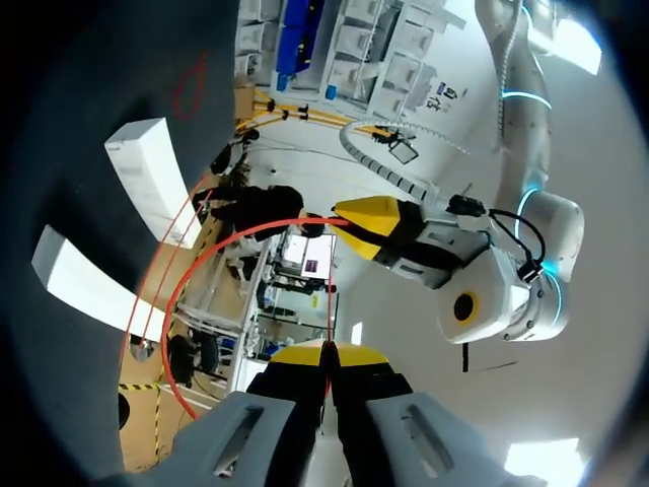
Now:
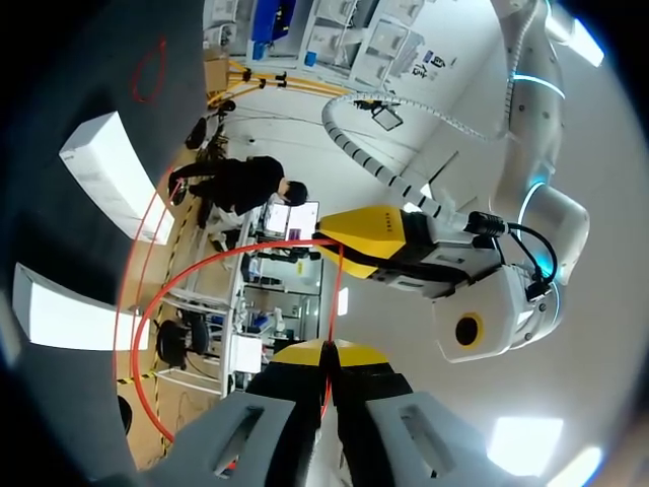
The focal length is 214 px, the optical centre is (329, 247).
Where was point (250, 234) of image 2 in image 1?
[268, 262]
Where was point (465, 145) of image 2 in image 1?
[479, 176]
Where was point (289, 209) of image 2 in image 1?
[307, 241]
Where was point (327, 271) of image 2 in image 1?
[341, 306]
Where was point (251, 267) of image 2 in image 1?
[267, 293]
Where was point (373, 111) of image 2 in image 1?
[390, 144]
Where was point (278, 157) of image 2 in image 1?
[298, 188]
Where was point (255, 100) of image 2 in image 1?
[277, 132]
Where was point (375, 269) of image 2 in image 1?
[379, 249]
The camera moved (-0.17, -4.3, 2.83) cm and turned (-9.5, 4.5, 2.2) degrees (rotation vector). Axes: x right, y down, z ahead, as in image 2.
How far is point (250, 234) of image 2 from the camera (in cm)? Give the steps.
Match in image 1: (268, 262)
Lens distortion: small
With the camera's turn undone = (268, 262) rotated by (9.5, -4.5, -2.2) degrees = (249, 229)
Shift in y = 229 - 234 = -5 px, too small to triangulate
Depth by eye: about 201.7 cm
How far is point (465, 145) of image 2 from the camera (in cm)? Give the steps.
Match in image 1: (479, 176)
Lens distortion: too large to triangulate
Depth by eye: about 166.7 cm
